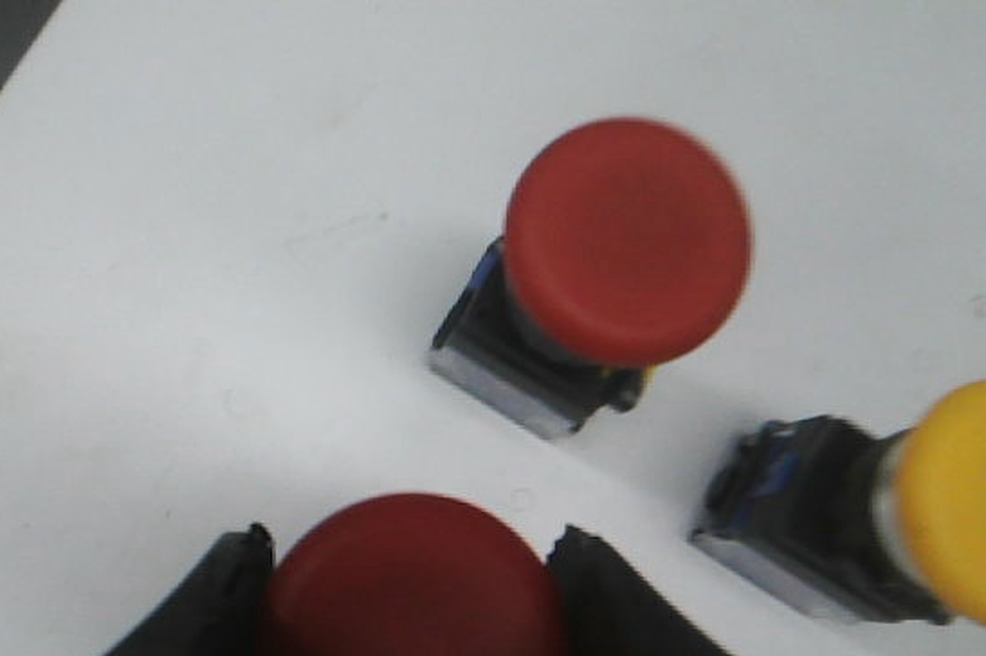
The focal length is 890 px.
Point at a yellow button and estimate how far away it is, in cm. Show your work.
Position in the image: (940, 485)
Edge pixels: (940, 402), (940, 597)
Apparent size = 597 - 402 = 195 px
Physical size ~ 2.9 cm
Depth = focal length * physical size / apparent size = 890 * 2.9 / 195 = 13.2 cm
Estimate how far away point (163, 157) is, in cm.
20.7
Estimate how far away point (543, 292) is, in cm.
13.3
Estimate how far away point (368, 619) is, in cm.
10.2
